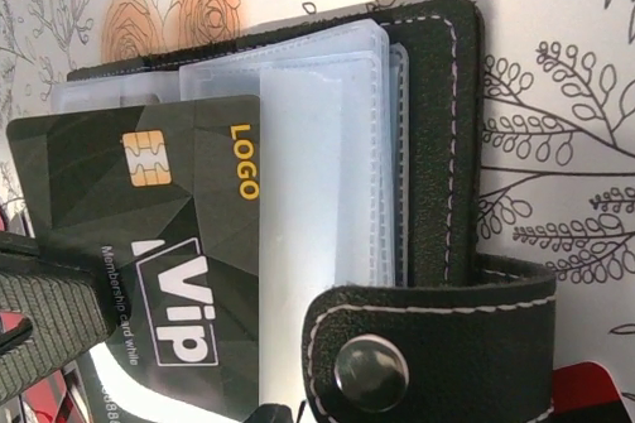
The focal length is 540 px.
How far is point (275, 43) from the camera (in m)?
0.103
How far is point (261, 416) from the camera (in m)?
0.086
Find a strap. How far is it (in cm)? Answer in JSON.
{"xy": [427, 359], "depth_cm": 6.8}
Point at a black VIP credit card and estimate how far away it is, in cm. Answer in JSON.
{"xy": [136, 173], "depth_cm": 11.2}
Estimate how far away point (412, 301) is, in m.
0.068
